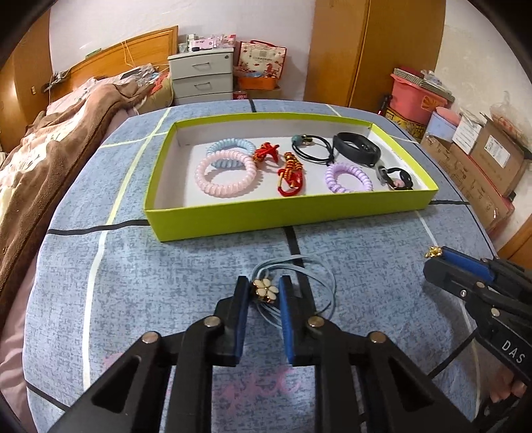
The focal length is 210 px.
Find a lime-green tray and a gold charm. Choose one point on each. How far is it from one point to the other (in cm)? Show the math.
Lime-green tray: at (193, 221), depth ~ 12.8 cm
Gold charm: at (265, 290), depth ~ 11.4 cm
Difference across the image ~ 6.2 cm
Depth difference = 12.8 - 11.4 = 1.4 cm
Straight-line distance = sqrt(difference across the image**2 + depth difference**2) = sqrt(6.2**2 + 1.4**2) = 6.4 cm
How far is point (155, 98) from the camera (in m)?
0.820
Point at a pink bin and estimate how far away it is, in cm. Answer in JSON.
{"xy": [414, 103], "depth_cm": 65.2}
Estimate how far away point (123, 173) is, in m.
0.188
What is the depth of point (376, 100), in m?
0.827
